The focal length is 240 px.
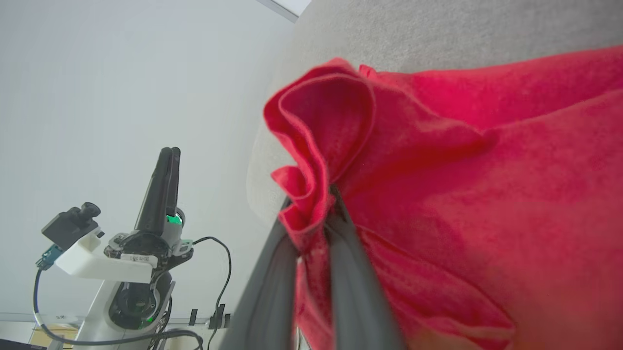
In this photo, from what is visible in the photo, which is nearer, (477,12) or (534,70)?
(534,70)

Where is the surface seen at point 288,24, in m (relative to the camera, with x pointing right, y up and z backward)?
(-0.084, 0.585, -0.927)

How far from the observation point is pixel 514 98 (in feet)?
0.395

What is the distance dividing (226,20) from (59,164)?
67.4 cm

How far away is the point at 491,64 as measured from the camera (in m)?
0.139

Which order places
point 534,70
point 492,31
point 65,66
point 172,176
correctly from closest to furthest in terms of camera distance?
point 534,70, point 492,31, point 172,176, point 65,66

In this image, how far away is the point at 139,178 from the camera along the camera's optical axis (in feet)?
2.206

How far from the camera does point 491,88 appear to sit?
131 millimetres

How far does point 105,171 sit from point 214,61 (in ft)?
1.506

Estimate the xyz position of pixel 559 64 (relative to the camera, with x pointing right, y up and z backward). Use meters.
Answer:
(0.121, 0.053, -0.108)

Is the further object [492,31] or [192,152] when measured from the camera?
[192,152]

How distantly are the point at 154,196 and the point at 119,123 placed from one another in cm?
57.5

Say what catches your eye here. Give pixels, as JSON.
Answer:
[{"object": "garment", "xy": [462, 170]}]

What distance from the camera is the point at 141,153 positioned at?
0.676 m

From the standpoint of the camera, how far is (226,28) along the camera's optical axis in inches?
32.77

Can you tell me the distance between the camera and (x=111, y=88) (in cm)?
62.4

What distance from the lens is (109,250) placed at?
22.0 cm

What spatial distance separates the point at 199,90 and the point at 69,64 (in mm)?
309
